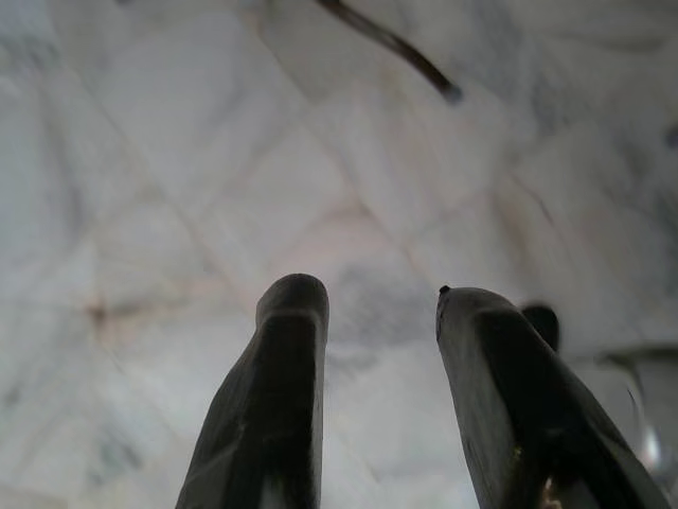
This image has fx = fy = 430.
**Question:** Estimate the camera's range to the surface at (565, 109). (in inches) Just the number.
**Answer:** 24.9

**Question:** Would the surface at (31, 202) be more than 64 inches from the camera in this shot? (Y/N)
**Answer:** N.

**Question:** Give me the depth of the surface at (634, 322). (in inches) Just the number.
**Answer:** 23.1

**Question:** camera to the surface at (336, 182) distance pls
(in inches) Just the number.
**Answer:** 25.8

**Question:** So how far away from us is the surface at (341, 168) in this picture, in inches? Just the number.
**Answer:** 25.9

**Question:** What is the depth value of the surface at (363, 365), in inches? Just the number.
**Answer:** 24.7

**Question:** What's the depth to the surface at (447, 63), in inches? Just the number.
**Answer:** 25.4

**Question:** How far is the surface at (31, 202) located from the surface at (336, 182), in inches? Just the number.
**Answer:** 22.8

